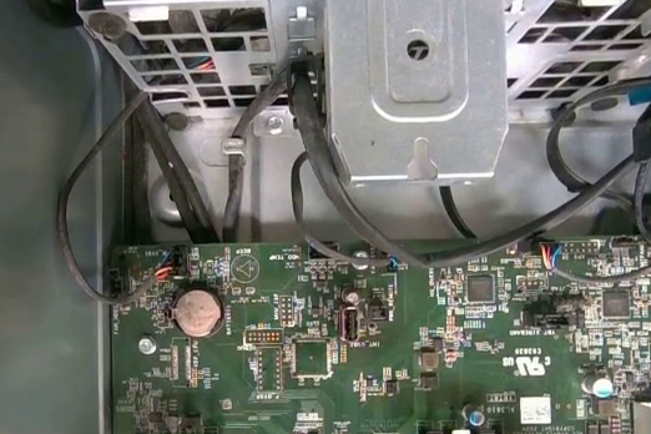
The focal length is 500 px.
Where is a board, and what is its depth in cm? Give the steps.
Position in the image: (328, 352)
Edge pixels: (114, 405), (630, 405)
Apparent size = 630 - 114 = 516 px
True size ≈ 22.5 cm
Depth = focal length · true size / apparent size = 500 · 22.5 / 516 = 21.8 cm
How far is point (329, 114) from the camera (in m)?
0.138
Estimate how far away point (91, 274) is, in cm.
20.6
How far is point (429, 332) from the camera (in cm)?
21.5
